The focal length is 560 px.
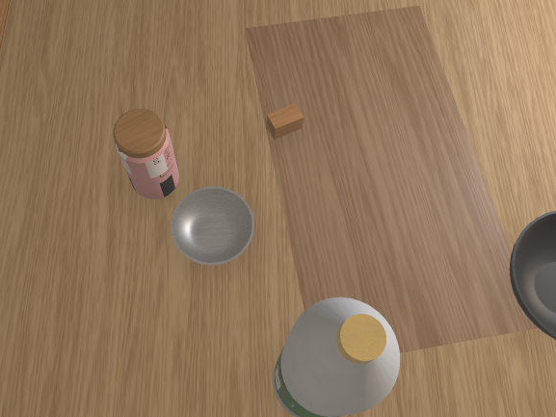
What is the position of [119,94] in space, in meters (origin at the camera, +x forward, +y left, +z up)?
(0.783, 0.226, 0.162)

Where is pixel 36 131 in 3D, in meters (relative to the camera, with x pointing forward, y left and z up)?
(0.754, 0.335, 0.107)

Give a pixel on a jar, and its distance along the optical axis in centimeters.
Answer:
(146, 153), 61.1 centimeters

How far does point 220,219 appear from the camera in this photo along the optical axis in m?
0.717

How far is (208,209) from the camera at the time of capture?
28.29 inches

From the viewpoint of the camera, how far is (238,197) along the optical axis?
703mm

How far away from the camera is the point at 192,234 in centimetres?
70.7

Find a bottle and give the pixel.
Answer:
[336,361]

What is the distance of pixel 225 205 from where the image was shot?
71.7 cm

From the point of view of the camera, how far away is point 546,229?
0.710 m

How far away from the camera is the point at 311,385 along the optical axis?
41.5 centimetres

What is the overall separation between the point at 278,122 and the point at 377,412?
0.378 meters

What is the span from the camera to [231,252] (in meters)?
0.692
